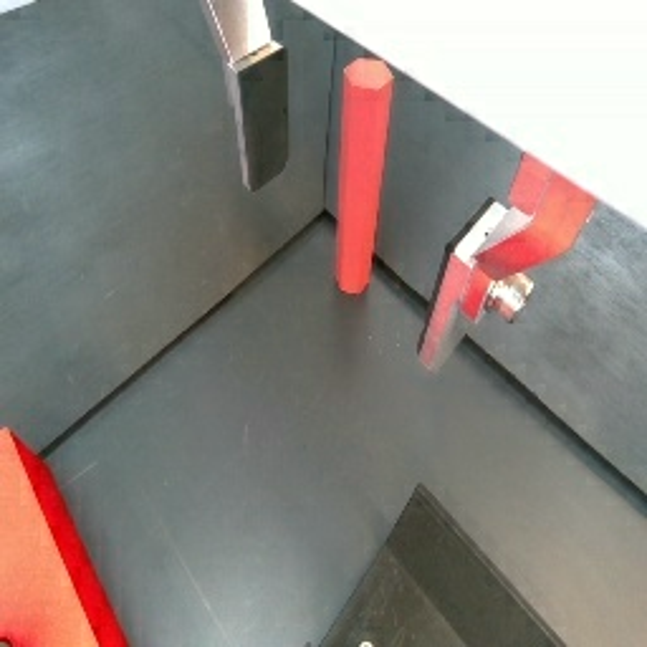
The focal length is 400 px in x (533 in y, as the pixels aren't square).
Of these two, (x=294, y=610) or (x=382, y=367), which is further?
(x=382, y=367)

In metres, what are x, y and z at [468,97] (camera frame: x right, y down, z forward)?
(0.029, -0.033, 0.075)

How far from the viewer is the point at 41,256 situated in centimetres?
28.5

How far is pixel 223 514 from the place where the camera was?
0.277 m

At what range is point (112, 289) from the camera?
30.9 centimetres

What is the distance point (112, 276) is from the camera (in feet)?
1.014

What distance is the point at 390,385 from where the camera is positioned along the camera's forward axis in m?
0.325

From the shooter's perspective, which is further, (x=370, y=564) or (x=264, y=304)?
(x=264, y=304)

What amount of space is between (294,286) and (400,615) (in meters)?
0.220

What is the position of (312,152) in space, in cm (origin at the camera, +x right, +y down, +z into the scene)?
(-0.4, -13.1, 39.8)

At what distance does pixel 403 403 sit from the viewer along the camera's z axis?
0.318 meters

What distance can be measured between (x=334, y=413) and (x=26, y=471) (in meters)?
0.207

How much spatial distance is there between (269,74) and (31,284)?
251mm

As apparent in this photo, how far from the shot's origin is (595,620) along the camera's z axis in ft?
0.812

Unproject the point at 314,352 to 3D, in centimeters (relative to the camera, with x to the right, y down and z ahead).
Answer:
(-0.1, 1.7, 34.0)

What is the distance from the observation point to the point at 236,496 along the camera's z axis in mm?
283

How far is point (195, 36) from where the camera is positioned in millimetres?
336

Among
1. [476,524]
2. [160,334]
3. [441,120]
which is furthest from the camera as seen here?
[441,120]

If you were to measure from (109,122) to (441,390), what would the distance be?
0.307 m

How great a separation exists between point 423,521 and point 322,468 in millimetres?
79

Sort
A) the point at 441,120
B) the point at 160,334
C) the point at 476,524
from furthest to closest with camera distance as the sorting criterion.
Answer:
1. the point at 441,120
2. the point at 160,334
3. the point at 476,524

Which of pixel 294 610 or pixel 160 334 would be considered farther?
pixel 160 334

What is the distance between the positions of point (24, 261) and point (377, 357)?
27.3 cm
